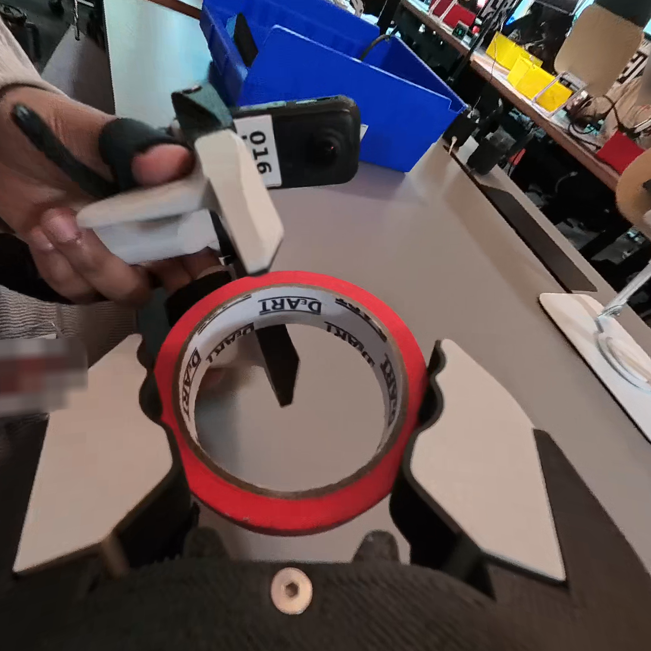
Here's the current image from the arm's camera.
**What's the z-distance of the surface at x=100, y=32 from the camera? Answer in a sentence.**
It's 0.580m away.

**Distance between the surface at x=380, y=593 and the surface at x=380, y=475 please
Tell me briefly.**
Roughly 0.049m.

**Along the viewing direction, how far away is the surface at x=477, y=172? Answer in a sentence.**
I'd estimate 0.725m.

**I need to know which is nearer the camera, the surface at x=585, y=48 or the surface at x=236, y=81. Tell me briefly.**
Going with the surface at x=236, y=81.

**Give the depth of the surface at x=380, y=475 relative to the camera. Answer in a sentence.**
I'd estimate 0.097m.

